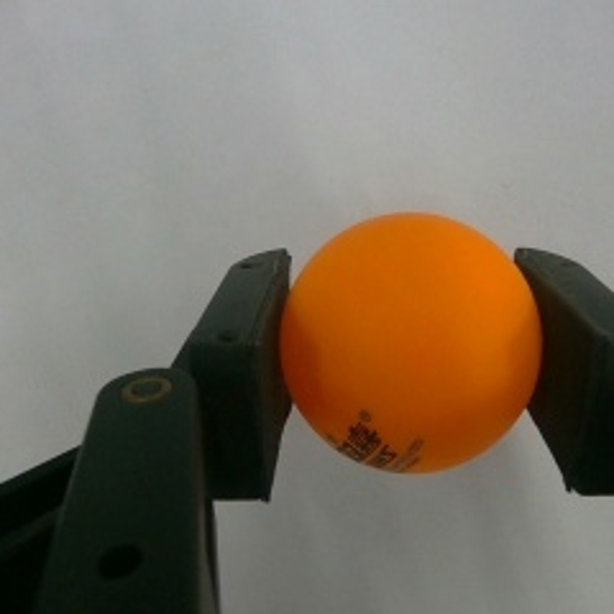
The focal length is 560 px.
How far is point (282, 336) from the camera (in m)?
0.089
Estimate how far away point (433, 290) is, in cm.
8.1
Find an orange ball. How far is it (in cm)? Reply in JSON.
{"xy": [413, 344], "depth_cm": 8.0}
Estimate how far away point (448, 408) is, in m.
0.081
